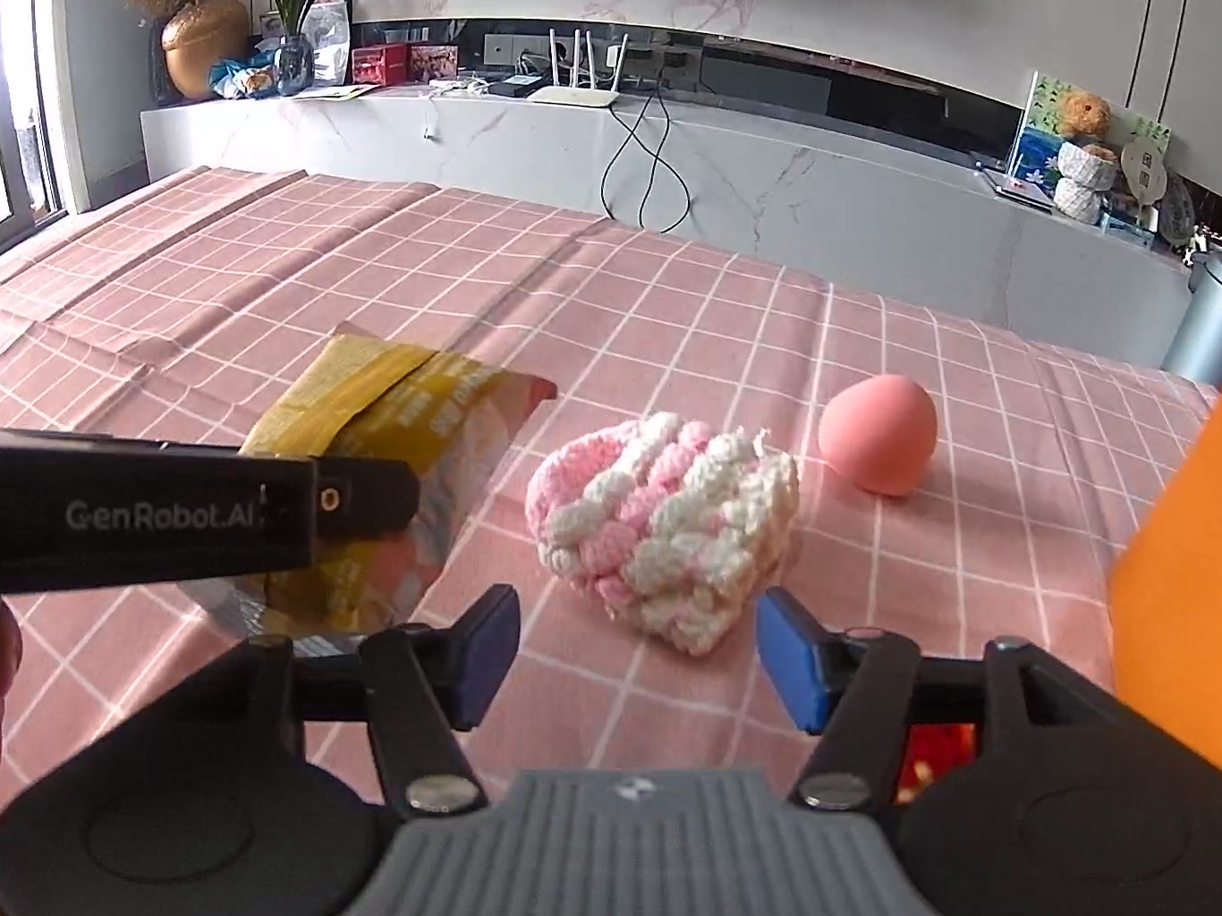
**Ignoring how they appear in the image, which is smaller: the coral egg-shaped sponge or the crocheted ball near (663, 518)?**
the coral egg-shaped sponge

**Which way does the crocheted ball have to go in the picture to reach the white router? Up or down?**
up

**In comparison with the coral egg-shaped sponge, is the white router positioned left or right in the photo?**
left

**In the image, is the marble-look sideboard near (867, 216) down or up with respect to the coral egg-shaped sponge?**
up

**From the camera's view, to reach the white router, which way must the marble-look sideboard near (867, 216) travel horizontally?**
left

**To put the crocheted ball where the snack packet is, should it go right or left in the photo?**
left

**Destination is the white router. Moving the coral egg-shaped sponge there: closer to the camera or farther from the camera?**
farther

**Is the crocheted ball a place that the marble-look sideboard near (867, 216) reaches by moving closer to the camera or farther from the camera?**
closer

